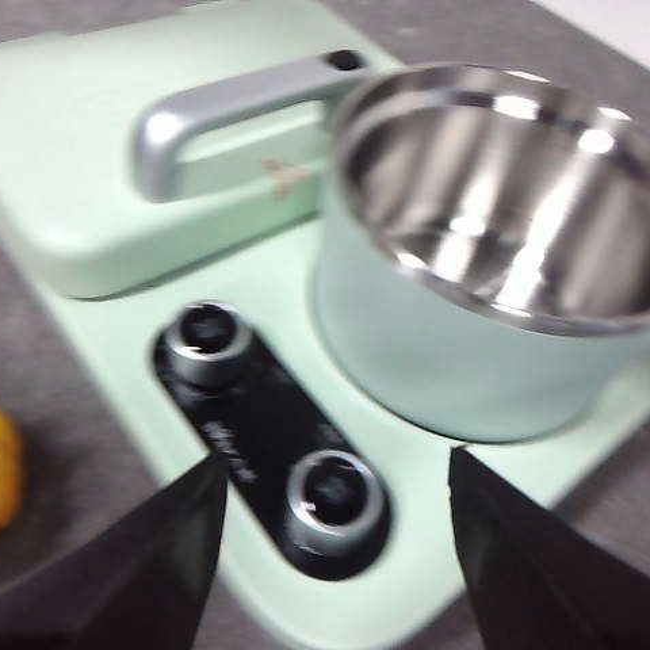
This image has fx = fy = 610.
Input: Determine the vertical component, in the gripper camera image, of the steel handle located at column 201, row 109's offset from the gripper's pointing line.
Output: 0.063 meters up.
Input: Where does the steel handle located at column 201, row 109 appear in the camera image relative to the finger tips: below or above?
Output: Above.
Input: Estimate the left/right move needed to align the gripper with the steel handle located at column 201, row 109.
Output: 0.059 meters left.
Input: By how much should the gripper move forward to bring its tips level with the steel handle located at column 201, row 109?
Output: 0.175 meters.
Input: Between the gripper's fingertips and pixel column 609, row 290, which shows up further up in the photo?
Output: Pixel column 609, row 290.
